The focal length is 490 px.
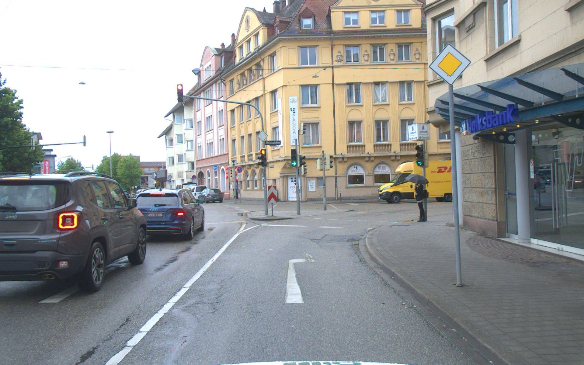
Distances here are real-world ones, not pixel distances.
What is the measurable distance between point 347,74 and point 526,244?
3349 cm

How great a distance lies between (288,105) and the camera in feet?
141

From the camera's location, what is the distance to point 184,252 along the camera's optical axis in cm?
1107

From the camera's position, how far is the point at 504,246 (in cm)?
1057

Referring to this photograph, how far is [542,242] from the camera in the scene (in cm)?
1071

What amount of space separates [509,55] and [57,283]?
10.4 m

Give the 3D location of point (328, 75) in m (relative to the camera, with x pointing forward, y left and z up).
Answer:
(42.89, -2.78, 8.69)

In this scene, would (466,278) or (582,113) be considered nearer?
(466,278)

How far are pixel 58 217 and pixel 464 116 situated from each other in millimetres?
8538

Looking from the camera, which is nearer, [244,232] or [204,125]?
[244,232]

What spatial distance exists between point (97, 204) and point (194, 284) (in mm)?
1822

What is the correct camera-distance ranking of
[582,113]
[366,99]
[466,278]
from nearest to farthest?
1. [466,278]
2. [582,113]
3. [366,99]

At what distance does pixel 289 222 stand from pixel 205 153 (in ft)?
161

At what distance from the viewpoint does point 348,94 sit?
4318 centimetres

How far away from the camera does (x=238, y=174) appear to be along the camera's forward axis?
4675cm

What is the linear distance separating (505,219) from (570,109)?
479 cm

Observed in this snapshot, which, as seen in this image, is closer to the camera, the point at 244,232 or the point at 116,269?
the point at 116,269

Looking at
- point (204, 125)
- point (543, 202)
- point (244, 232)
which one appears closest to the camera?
point (543, 202)

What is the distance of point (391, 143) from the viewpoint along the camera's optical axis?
4278 cm

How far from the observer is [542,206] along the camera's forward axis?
41.0 feet

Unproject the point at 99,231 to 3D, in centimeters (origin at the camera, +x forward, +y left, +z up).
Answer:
(702, 281, -71)

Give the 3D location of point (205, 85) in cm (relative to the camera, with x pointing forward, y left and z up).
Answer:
(6372, 1180, 1169)

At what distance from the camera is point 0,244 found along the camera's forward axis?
6.33 m
